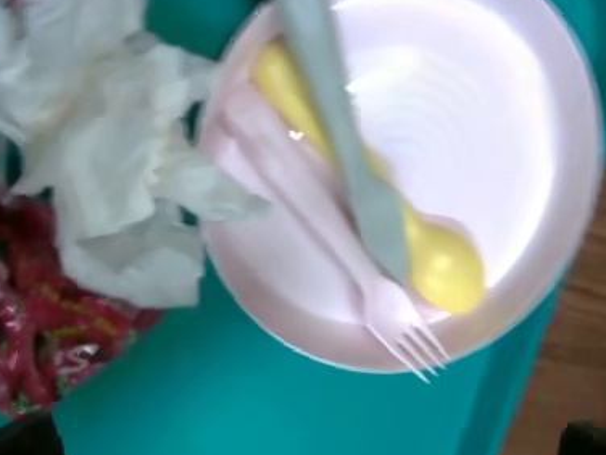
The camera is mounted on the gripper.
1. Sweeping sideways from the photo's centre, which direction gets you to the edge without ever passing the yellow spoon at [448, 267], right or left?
Left
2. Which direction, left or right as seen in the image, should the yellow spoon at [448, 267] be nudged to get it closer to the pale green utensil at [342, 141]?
Left
